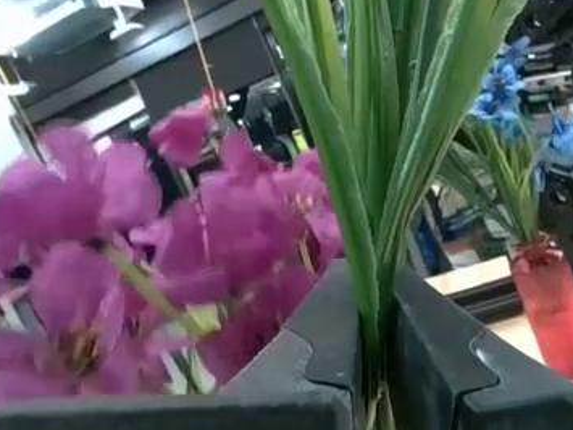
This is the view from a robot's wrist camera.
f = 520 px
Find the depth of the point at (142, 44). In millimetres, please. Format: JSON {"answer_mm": 4617}
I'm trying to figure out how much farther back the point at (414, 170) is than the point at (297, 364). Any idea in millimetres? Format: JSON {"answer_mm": 23}
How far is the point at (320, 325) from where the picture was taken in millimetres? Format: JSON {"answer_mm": 76}
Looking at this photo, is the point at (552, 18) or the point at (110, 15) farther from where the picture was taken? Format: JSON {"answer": "point at (110, 15)"}
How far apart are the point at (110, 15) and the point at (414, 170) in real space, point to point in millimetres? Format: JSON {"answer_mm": 5018}
